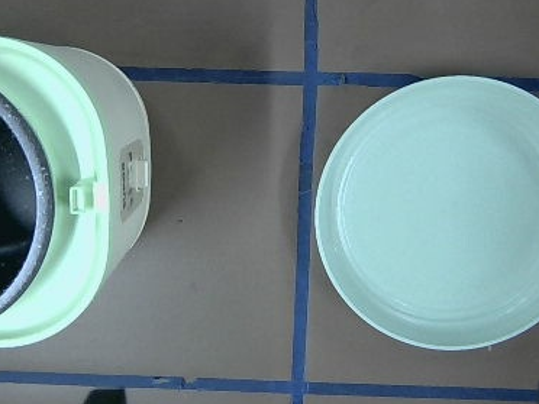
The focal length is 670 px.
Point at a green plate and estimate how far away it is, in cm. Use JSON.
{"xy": [457, 209], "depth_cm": 49.4}
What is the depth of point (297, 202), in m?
0.503
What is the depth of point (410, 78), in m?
0.490
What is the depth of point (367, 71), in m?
0.490
